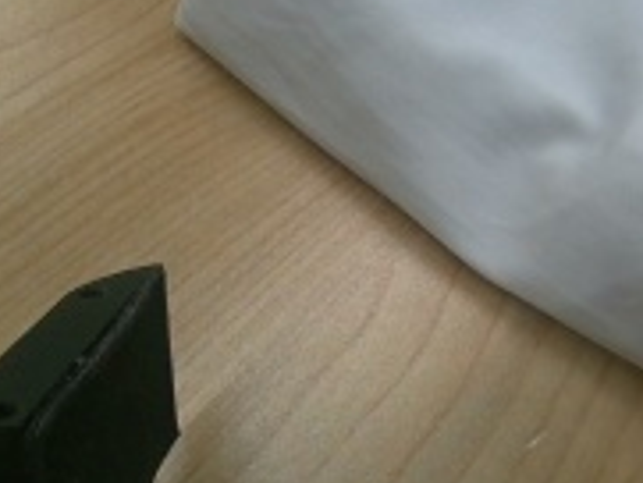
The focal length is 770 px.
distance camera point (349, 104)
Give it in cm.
around 13.0 cm
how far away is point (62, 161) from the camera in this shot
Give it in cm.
around 14.3 cm
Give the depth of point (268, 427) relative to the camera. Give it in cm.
around 11.8 cm
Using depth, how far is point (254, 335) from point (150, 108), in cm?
around 5.0 cm
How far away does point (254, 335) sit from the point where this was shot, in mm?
around 126 mm
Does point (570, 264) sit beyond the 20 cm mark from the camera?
no
